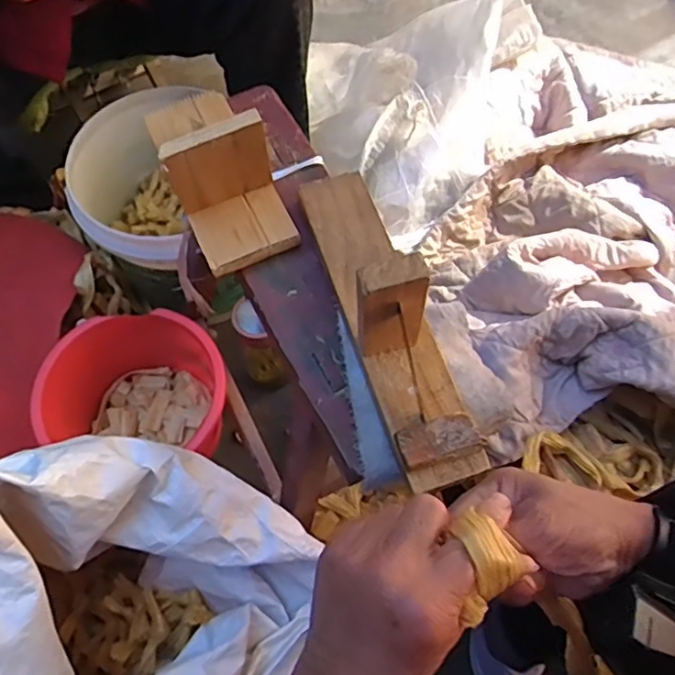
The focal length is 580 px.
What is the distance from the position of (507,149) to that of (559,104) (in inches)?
7.31

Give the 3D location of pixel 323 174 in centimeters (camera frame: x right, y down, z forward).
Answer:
(-1.3, -15.4, 55.1)

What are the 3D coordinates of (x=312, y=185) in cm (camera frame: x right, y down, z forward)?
(-2.2, -13.3, 51.0)

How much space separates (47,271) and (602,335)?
693 millimetres

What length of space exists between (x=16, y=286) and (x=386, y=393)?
1.792 feet

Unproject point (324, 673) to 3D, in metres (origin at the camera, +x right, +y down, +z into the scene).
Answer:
(-0.007, 0.169, 0.293)

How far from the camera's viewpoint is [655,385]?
0.652 m

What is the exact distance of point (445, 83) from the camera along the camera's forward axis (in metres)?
0.941

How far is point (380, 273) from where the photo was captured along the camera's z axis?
36.0 centimetres

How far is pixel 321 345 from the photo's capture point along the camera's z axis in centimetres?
47.0

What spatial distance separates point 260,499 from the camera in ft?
1.878

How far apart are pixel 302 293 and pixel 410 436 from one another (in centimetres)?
15.7

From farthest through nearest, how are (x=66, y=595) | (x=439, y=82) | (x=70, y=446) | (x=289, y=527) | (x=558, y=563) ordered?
1. (x=439, y=82)
2. (x=66, y=595)
3. (x=289, y=527)
4. (x=70, y=446)
5. (x=558, y=563)

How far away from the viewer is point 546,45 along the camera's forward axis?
40.83 inches

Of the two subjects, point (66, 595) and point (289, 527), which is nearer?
point (289, 527)

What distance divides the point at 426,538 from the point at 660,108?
3.176 ft

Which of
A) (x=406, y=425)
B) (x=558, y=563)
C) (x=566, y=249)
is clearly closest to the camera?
(x=558, y=563)

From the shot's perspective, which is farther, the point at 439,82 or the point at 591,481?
the point at 439,82

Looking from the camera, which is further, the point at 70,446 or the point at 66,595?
the point at 66,595

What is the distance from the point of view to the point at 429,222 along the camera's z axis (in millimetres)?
924

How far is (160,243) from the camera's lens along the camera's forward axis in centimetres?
74.2

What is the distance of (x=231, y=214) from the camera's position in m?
0.506

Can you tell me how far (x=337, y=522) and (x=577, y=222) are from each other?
0.579m
